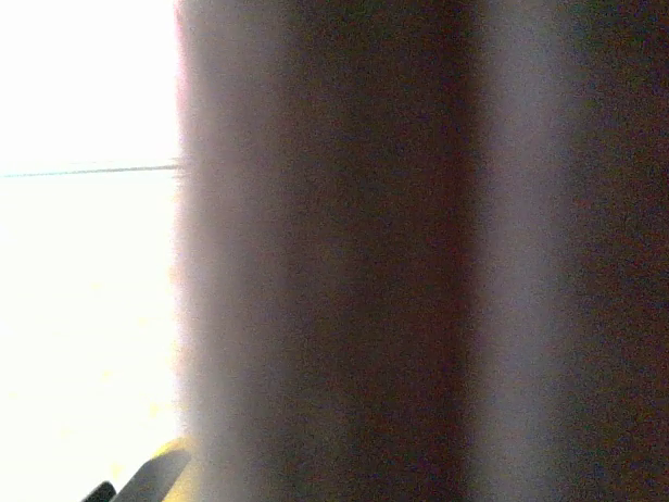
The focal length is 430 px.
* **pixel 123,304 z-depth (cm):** 69.8
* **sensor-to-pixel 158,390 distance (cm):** 68.2
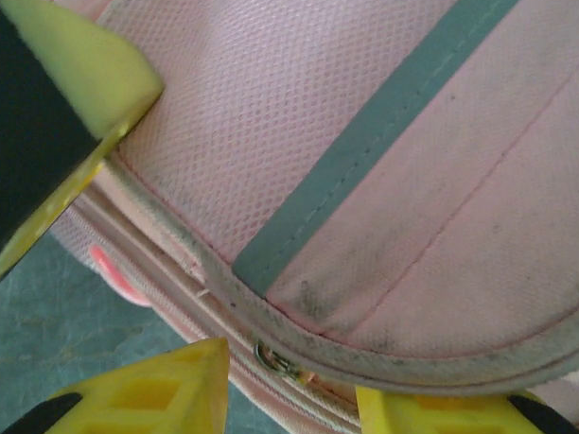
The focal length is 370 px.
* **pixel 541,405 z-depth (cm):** 6.1
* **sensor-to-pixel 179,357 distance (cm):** 7.9
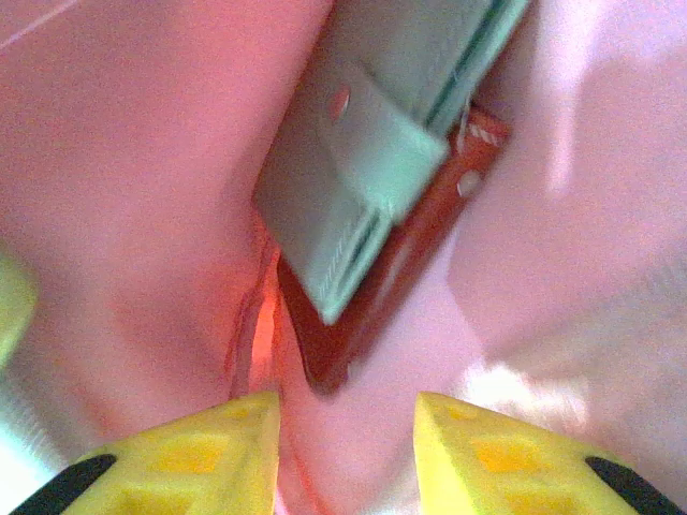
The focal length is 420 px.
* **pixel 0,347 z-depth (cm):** 6.3
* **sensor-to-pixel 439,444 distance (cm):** 7.0
